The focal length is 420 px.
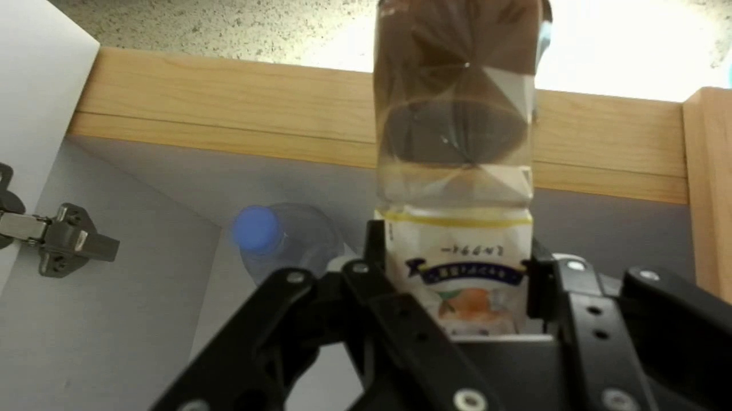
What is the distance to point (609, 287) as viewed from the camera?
0.12 meters

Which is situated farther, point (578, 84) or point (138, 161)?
point (578, 84)

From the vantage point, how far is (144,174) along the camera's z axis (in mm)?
338

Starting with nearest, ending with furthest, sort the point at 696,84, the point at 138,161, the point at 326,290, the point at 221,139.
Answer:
the point at 326,290 < the point at 221,139 < the point at 138,161 < the point at 696,84

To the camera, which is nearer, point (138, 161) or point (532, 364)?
point (532, 364)

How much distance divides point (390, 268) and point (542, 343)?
57mm

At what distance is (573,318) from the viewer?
95mm

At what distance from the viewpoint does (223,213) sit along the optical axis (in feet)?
1.46

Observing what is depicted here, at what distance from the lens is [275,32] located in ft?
2.03

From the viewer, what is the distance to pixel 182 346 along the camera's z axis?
47.5cm

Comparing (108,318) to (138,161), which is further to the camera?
(108,318)

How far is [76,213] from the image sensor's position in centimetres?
29.2

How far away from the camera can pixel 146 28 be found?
24.91 inches

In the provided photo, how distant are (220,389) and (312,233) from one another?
0.790 ft

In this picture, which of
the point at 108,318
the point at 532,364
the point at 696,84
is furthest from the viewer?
the point at 696,84

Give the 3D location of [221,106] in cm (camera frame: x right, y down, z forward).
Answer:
(-9.5, -6.5, 27.0)

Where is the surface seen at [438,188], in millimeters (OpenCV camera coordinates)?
(23, -6, 135)

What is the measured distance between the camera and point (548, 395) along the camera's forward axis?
0.08m

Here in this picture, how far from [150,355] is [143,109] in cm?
26.1

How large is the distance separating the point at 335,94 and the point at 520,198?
0.17m

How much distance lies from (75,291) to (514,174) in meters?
0.32

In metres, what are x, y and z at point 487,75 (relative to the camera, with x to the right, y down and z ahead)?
(0.037, -0.041, 0.131)

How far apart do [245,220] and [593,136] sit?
0.724 ft
